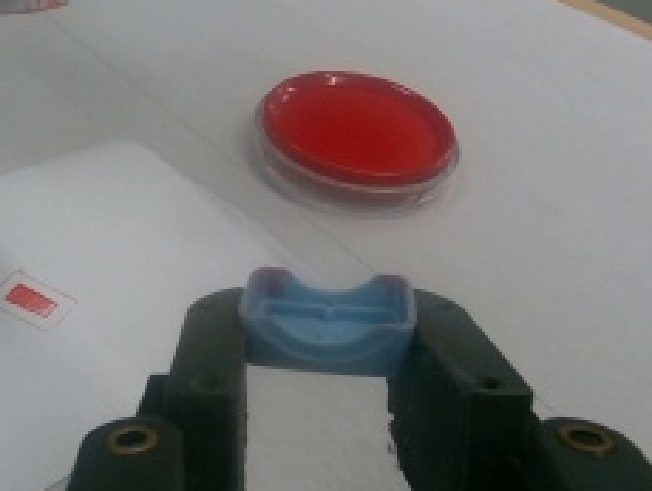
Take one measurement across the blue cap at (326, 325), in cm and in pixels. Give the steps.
Physical size ~ 1.1 cm
Endpoints: (323, 374), (329, 292)
Apparent size = sqrt((329 - 323)**2 + (374 - 292)**2) = 82 px
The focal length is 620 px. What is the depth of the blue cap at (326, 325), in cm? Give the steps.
Depth = focal length * physical size / apparent size = 620 * 1.1 / 82 = 8.3 cm
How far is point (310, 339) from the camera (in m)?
0.078
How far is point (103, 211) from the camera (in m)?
0.205
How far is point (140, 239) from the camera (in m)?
0.199
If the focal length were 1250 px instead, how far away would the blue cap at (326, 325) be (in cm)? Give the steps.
Depth = focal length * physical size / apparent size = 1250 * 1.1 / 82 = 16.8 cm
